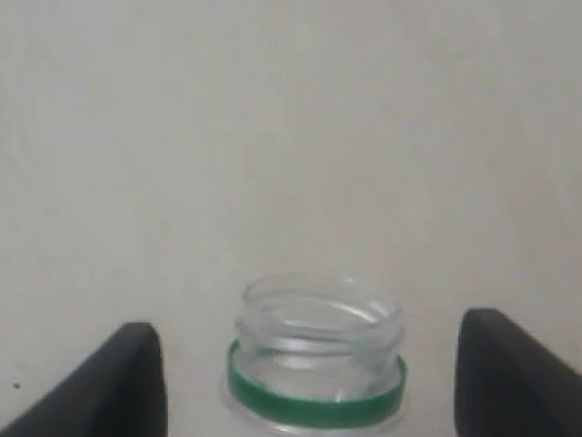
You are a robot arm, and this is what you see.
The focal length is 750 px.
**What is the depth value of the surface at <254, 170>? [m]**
0.158 m

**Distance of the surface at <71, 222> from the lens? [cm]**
16.6 cm

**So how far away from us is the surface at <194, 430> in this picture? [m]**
0.170 m

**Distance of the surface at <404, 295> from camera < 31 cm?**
yes

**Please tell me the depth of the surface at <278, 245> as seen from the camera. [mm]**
159 mm

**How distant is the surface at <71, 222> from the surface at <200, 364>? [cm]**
4.2 cm

